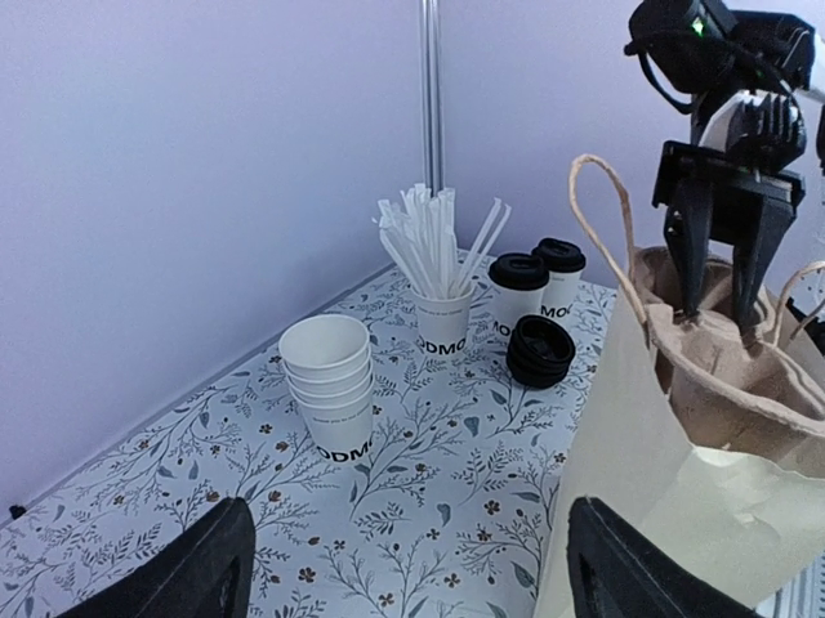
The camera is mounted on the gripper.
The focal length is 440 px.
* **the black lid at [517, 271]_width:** 83 millimeters
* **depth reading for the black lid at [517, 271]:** 600 millimeters
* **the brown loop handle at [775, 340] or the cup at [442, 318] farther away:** the cup
